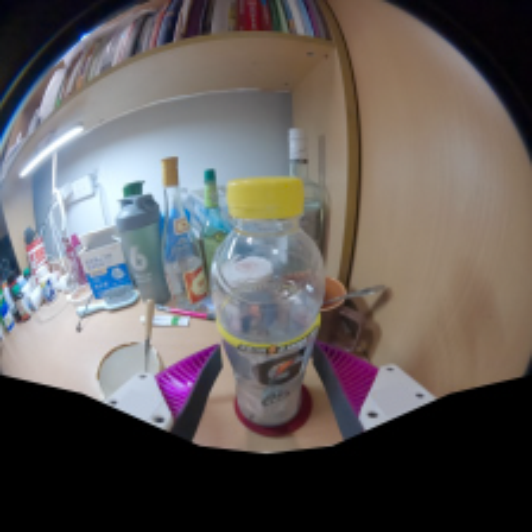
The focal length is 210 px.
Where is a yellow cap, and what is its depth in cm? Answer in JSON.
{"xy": [269, 203], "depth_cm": 8.7}
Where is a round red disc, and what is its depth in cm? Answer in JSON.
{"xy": [269, 426], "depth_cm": 17.9}
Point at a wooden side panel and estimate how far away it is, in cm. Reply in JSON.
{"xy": [416, 191], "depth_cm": 15.4}
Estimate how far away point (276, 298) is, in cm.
9.4
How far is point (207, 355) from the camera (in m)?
0.124
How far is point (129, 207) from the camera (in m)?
0.306
